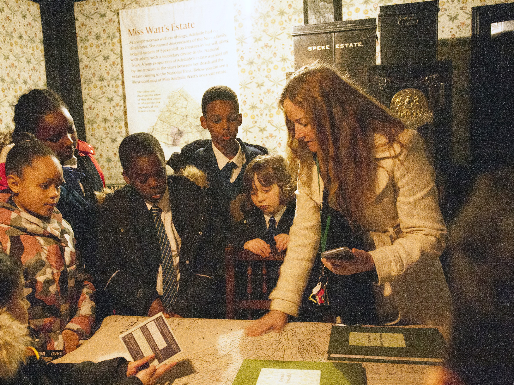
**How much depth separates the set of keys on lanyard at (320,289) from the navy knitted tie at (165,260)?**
~0.36 meters.

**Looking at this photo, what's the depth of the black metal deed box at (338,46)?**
~3.18 meters.

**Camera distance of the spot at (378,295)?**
~1.76 meters.

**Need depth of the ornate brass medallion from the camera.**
~3.08 meters.

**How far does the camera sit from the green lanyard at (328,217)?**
~1.78 meters.

